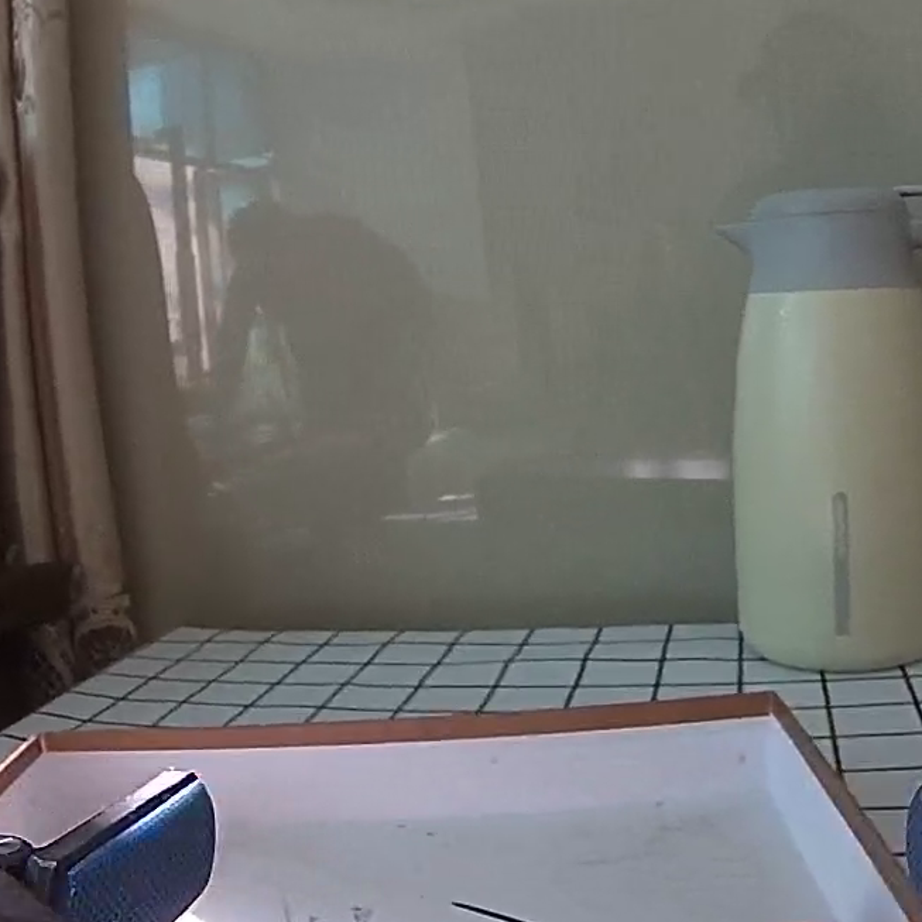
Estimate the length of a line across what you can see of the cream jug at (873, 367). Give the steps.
Actual size: about 26.9 cm
Endpoints: (865, 189), (887, 666)
Apparent size = sqrt((887 - 865)^2 + (666 - 189)^2) = 478 px
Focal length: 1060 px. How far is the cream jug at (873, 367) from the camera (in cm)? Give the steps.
Depth = focal length * actual size / apparent size = 1060 * 26.9 / 478 = 59.7 cm
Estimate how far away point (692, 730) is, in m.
0.442
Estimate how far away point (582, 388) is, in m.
0.730
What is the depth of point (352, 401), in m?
0.762
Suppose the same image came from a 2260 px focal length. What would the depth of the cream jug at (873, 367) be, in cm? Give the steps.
Depth = focal length * actual size / apparent size = 2260 * 26.9 / 478 = 127.2 cm
